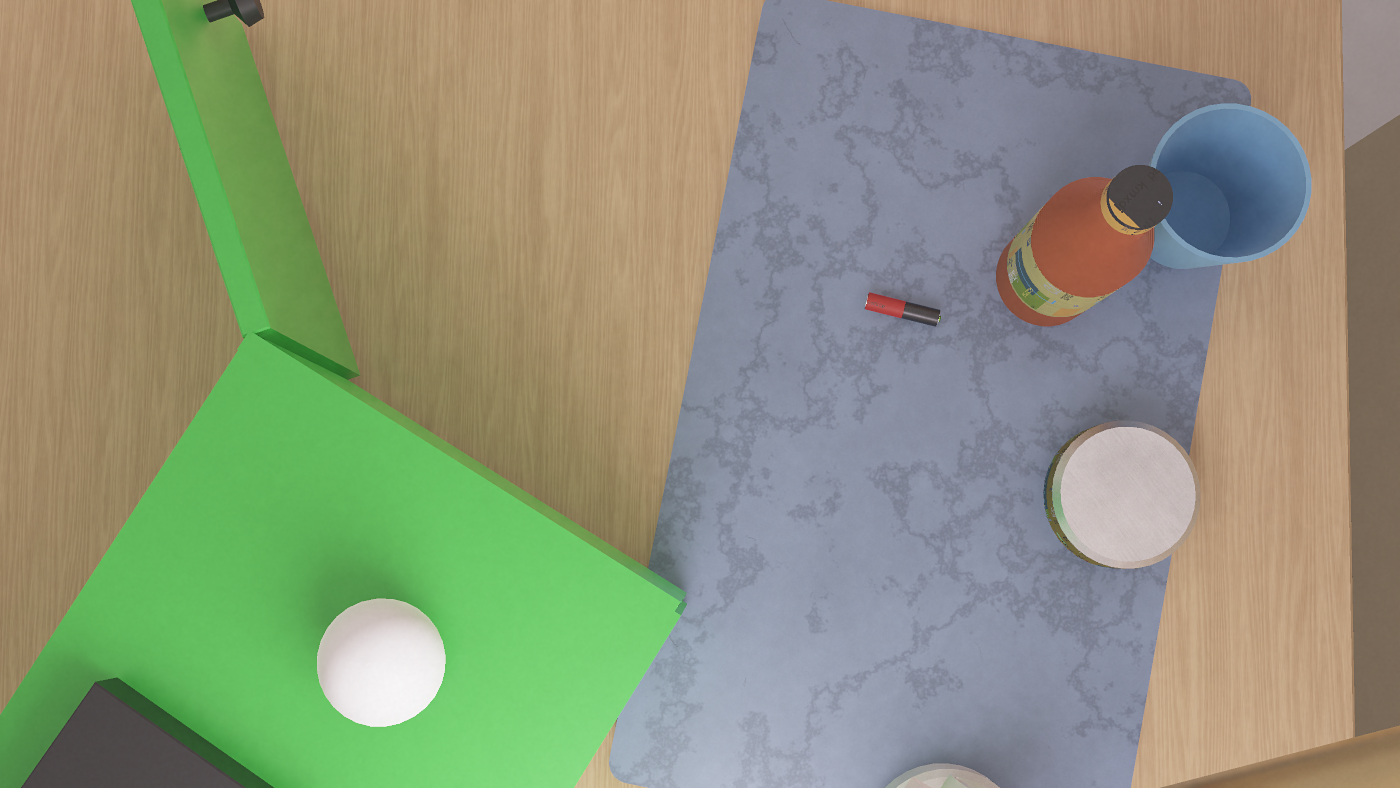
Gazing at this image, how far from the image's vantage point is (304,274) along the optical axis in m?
0.966

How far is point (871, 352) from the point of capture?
1037mm

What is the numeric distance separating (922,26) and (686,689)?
1.387 ft

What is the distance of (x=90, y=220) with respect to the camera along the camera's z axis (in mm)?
1050

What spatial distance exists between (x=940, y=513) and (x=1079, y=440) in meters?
0.092

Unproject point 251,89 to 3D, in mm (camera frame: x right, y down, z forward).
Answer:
(-259, -176, 1007)

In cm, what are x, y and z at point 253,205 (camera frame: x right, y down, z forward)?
(-22.8, -9.6, 88.8)

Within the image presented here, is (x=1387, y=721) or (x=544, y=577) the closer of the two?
(x=544, y=577)

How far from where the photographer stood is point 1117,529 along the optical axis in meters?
0.991

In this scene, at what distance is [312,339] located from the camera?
92.1cm

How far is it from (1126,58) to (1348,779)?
1.811 feet

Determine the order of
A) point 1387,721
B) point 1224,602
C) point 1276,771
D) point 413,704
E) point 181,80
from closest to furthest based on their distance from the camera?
1. point 1276,771
2. point 413,704
3. point 181,80
4. point 1224,602
5. point 1387,721

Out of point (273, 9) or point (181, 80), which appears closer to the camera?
point (181, 80)

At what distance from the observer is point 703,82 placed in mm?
1056

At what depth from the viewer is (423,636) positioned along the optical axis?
2.512 ft

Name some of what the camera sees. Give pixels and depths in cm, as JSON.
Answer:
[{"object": "can", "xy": [1122, 495], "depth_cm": 99.3}, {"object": "ball", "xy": [381, 662], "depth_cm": 75.2}]

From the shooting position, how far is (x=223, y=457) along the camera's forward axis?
0.817 m

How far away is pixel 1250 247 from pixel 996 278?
0.480 ft
